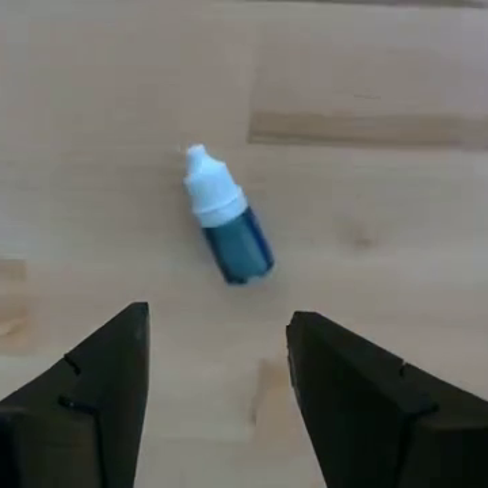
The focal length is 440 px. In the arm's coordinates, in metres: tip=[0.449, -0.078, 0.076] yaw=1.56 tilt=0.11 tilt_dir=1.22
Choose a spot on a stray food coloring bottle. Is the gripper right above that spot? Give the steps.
Stray food coloring bottle: pixel (228, 231)
Spot straight below the gripper: (195, 241)
Offset right in the picture ~ 0.009 m
Offset up in the picture ~ 0.010 m
Picture right, in the arm's axes = (cos(yaw), sin(yaw)) = (cos(1.56), sin(1.56)) = (0.011, 1.000)
Picture up, in the arm's axes = (-sin(yaw), cos(yaw)) = (-1.000, 0.011)
Move = offset right * picture right + offset up * picture up = 0.009 * (0.011, 1.000) + 0.010 * (-1.000, 0.011) = (-0.010, 0.009) m
New position = tip + move = (0.449, -0.078) + (-0.010, 0.009) = (0.439, -0.069) m
Distance to move = sqrt((-0.010)**2 + 0.009**2) = 0.013 m
Lined up (within 0.02 m)? 0.013 < 0.02, so yes
